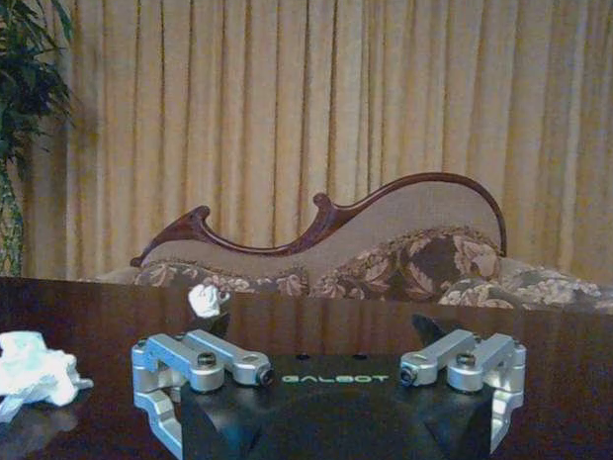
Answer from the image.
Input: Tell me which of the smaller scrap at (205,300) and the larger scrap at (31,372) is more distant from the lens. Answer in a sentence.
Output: It's the smaller scrap.
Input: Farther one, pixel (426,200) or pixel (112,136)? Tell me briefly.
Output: Farther: pixel (112,136)
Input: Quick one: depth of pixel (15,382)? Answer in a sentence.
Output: It's 0.26 m away.
